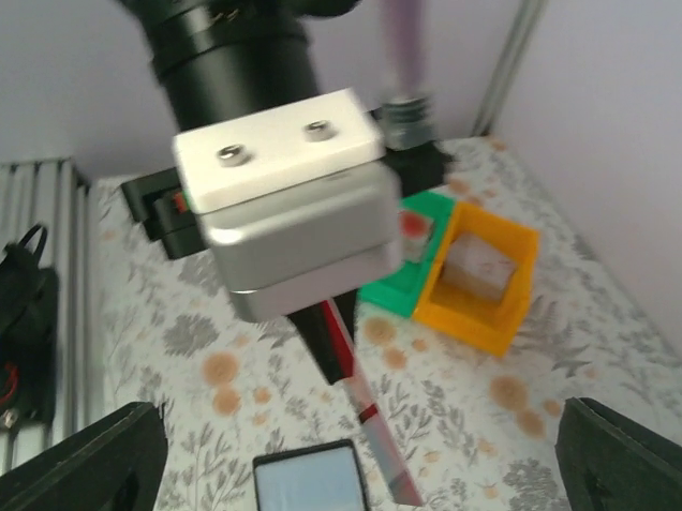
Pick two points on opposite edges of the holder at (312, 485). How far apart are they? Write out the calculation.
Real size: about 10.5 cm
Opposite edges: (255, 488), (362, 475)
Apparent size = sqrt((362 - 255)^2 + (488 - 475)^2) = 108 px
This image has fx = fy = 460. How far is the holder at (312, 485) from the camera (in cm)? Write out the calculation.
Distance from the camera = focal length * real size / apparent size = 460 * 10.5 / 108 = 44.7 cm
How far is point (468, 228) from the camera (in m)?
0.650
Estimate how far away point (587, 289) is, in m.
0.675
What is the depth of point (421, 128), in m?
0.098
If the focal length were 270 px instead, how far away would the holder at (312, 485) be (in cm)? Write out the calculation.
Distance from the camera = focal length * real size / apparent size = 270 * 10.5 / 108 = 26.2 cm
